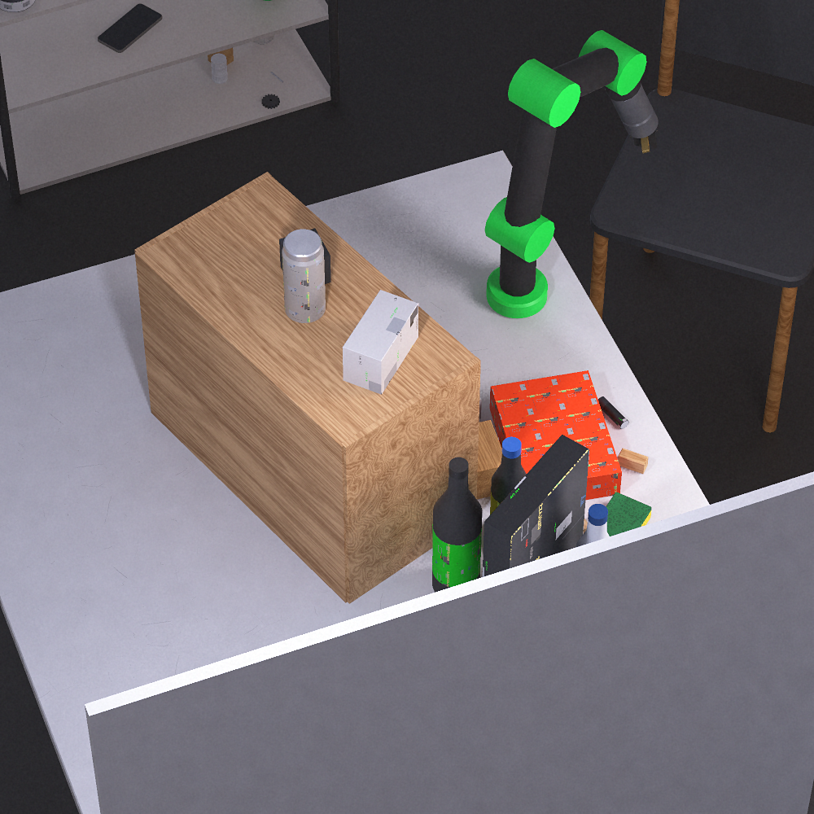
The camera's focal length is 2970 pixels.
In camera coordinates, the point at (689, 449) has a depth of 19.6 feet.
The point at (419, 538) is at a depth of 15.5 feet.
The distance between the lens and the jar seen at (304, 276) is 14.7 feet.
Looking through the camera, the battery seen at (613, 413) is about 16.2 feet away.
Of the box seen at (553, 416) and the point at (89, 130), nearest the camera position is the box seen at (553, 416).
